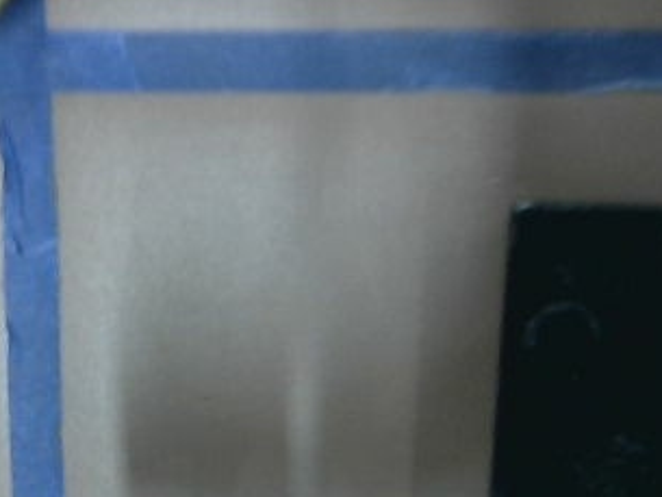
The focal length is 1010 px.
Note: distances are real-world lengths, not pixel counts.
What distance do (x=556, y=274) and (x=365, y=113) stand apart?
4.1cm

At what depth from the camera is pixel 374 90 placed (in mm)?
170

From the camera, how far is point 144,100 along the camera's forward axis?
17.2cm

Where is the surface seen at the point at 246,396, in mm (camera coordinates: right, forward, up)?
(-15, 179, -27)

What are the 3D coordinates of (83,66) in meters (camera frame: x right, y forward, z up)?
(-0.042, 0.171, 0.031)

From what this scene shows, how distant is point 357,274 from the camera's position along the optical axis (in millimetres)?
175

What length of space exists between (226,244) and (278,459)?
4.0cm

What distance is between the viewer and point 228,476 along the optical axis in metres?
0.18

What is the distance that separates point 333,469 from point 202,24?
0.266 ft

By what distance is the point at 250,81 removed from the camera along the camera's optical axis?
0.560 ft

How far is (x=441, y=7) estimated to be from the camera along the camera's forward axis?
16.8cm

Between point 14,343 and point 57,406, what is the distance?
0.046 ft

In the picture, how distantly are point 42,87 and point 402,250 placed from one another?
6.8 centimetres

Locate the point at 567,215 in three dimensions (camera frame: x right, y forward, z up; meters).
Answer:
(0.038, 0.164, 0.005)

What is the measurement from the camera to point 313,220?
0.571ft

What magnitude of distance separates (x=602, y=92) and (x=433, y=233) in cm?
3.6

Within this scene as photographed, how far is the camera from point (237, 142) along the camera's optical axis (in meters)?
0.17

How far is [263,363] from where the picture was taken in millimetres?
178
